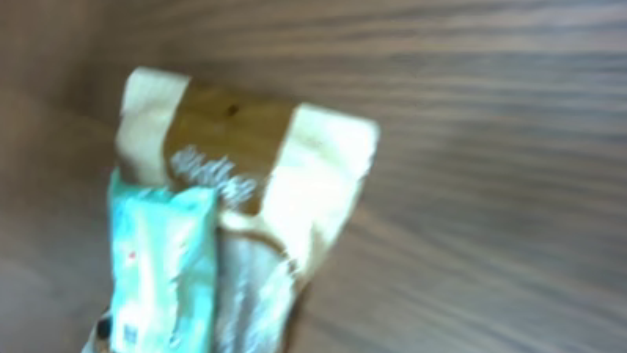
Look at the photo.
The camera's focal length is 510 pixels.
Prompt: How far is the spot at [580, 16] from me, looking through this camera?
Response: Around 20.8 centimeters.

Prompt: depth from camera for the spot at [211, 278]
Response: I'd say 27.6 centimeters.

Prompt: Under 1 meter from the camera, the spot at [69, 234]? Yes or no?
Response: Yes.

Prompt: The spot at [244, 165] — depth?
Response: I'd estimate 26.6 centimeters.

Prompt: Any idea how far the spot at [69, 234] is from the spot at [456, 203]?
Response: I'd say 32.4 centimeters.

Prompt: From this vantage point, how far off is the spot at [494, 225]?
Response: Roughly 23.6 centimeters.

